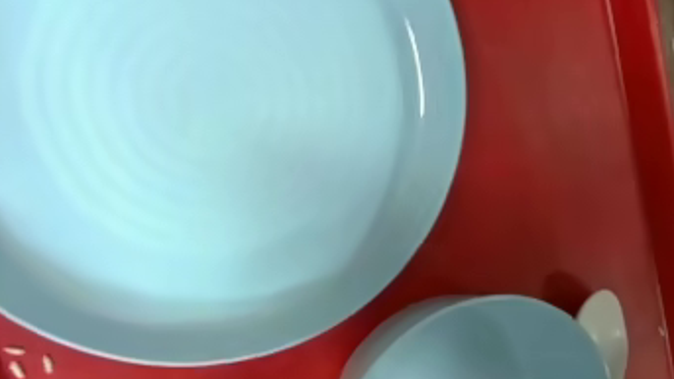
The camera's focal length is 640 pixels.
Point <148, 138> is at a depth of 23.5 centimeters.
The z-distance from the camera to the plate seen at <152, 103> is 23.4 centimeters.
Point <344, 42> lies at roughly 24.8 centimeters from the camera.
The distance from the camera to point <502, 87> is 26.8 centimeters.
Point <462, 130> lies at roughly 24.3 centimeters from the camera.
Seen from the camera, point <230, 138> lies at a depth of 24.2 centimeters.
